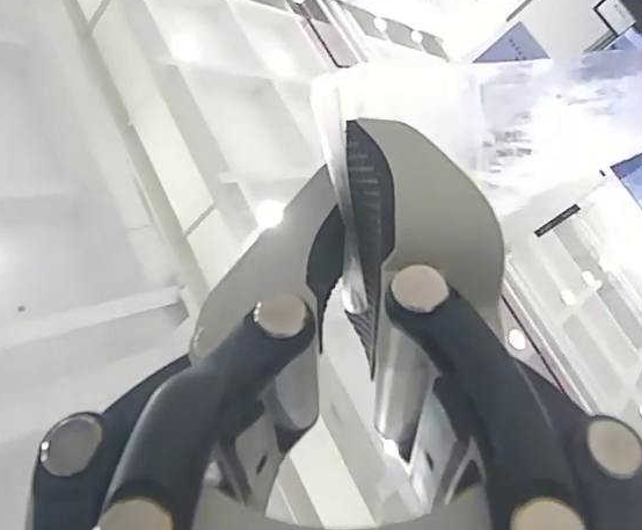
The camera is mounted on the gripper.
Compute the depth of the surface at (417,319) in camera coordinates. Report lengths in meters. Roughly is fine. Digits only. 0.09
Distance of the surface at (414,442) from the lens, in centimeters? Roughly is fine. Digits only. 10
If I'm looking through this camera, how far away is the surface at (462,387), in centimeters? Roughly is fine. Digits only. 8
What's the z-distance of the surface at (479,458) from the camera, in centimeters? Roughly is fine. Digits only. 8
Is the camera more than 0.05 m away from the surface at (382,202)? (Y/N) Y
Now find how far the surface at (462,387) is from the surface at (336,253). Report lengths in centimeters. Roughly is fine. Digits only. 4
